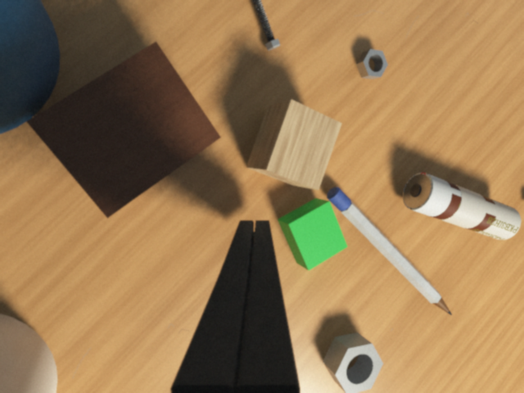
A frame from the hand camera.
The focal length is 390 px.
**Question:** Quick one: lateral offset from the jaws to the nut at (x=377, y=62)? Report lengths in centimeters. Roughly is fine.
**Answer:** Should be 6 cm to the right.

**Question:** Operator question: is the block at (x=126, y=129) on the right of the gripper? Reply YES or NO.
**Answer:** NO

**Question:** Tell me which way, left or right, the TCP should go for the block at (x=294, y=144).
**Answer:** Right!

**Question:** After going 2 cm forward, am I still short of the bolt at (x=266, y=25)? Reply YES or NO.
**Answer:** YES

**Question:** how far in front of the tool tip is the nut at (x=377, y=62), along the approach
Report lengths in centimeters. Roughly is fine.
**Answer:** Roughly 6 cm ahead of the tips.

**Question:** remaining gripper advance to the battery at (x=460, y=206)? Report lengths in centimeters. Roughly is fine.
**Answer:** Roughly 3 cm ahead of the tips.

